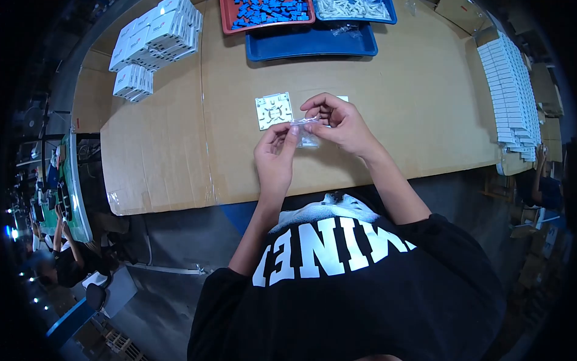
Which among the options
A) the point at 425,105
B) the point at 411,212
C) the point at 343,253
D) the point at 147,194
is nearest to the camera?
the point at 343,253

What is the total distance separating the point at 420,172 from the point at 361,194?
0.677ft

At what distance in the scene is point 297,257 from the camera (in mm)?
240

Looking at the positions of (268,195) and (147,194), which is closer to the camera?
(268,195)

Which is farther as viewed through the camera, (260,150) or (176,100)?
(176,100)

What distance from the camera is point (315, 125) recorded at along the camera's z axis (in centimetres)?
30.4

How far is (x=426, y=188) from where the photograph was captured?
4.476 feet

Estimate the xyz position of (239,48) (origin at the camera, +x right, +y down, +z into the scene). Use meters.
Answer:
(-0.144, -0.389, 0.438)

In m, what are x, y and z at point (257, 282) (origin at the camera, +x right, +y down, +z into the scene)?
(-0.046, 0.150, 0.246)

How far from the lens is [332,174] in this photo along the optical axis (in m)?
0.469

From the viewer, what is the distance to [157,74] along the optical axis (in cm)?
44.8

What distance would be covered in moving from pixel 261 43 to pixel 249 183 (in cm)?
40.2

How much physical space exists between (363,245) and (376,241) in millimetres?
20

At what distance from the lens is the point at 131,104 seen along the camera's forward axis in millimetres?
469

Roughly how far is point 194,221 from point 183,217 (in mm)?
115

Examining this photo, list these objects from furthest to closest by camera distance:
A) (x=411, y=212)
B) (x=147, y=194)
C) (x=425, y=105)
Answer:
(x=147, y=194) → (x=425, y=105) → (x=411, y=212)

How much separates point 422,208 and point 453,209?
4.241 feet

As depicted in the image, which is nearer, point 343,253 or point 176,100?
point 343,253

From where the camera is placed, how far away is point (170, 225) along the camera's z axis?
4.322ft

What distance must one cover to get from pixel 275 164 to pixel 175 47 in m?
0.480

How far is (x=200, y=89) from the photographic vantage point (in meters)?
0.461

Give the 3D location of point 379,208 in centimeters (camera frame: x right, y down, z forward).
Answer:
(22.5, 6.9, 42.0)

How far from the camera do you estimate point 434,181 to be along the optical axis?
51.36 inches
